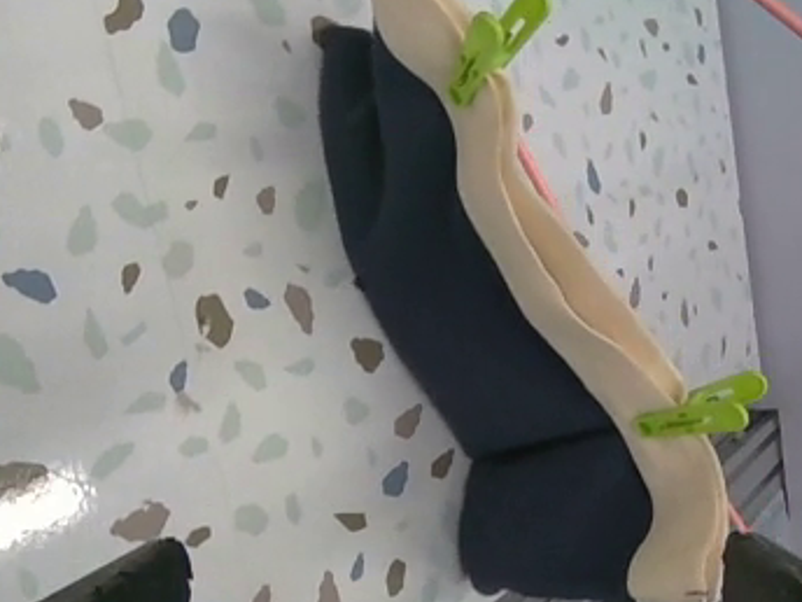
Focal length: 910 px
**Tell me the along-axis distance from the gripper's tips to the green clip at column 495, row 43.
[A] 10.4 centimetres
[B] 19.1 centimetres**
B

